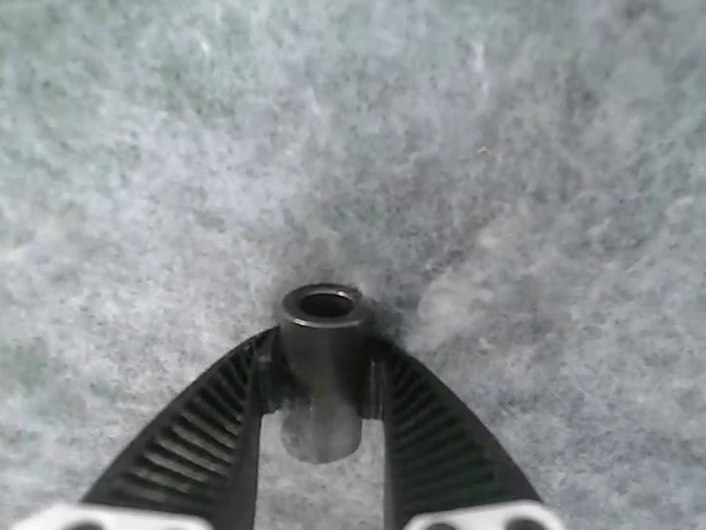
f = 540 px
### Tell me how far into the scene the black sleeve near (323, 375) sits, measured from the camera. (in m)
0.109m

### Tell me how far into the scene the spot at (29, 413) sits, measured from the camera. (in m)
0.133m

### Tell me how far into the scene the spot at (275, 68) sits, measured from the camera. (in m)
0.099m

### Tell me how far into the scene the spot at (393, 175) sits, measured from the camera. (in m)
0.106m

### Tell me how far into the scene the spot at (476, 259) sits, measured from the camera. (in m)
0.114m

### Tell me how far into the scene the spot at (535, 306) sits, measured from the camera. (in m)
0.118m

